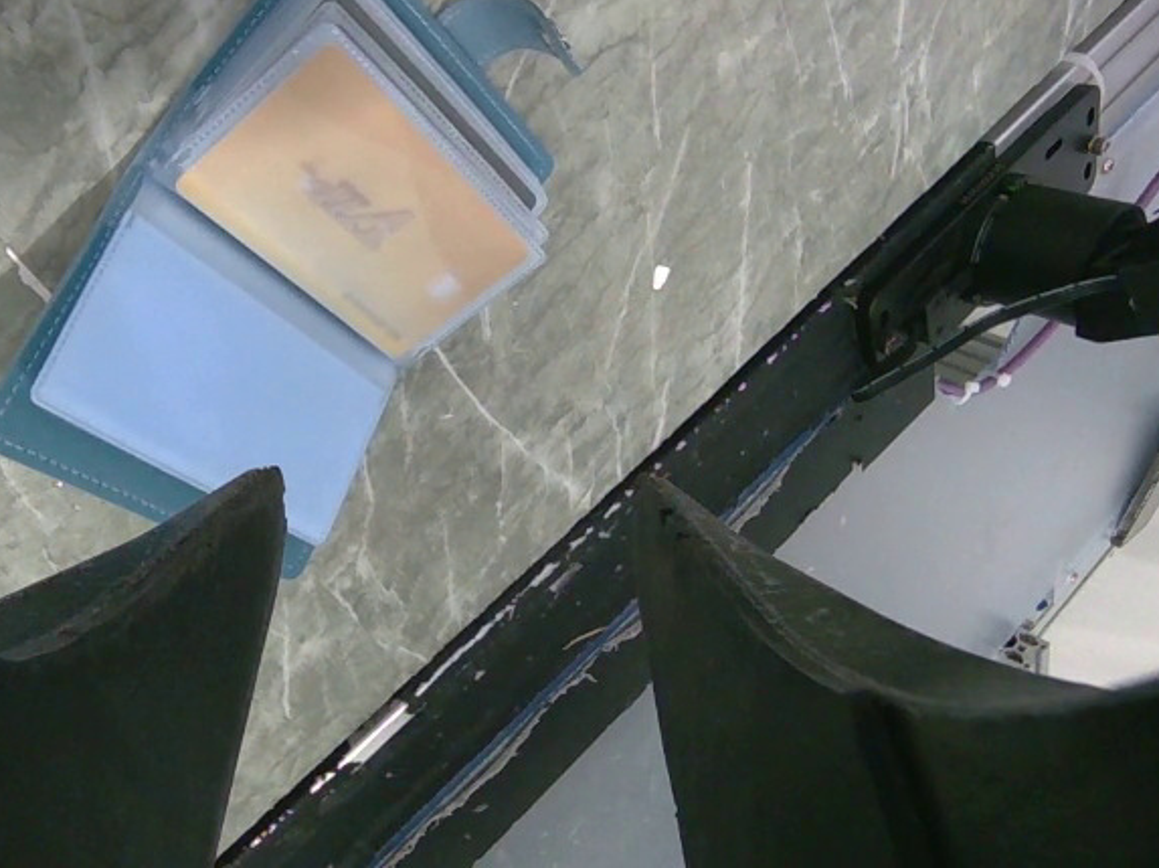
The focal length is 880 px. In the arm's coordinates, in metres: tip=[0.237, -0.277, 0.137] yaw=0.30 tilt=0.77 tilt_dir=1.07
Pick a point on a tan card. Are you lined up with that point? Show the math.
Tan card: at (330, 185)
Where the gripper would land, going straight down: (239, 329)
Offset right in the picture ≈ 0.025 m
Offset up in the picture ≈ 0.036 m
Picture right, in the arm's axes = (cos(yaw), sin(yaw)) = (cos(0.30), sin(0.30)) = (0.955, 0.296)
Picture up, in the arm's axes = (-sin(yaw), cos(yaw)) = (-0.296, 0.955)
Move = offset right × picture right + offset up × picture up = 0.025 × (0.955, 0.296) + 0.036 × (-0.296, 0.955) = (0.013, 0.042) m
Target = tip + move = (0.237, -0.277) + (0.013, 0.042) = (0.250, -0.235) m
Distance to move = √(0.013² + 0.042²) = 0.044 m
Lined up (within 0.02 m)? 0.044 ≥ 0.02, so no
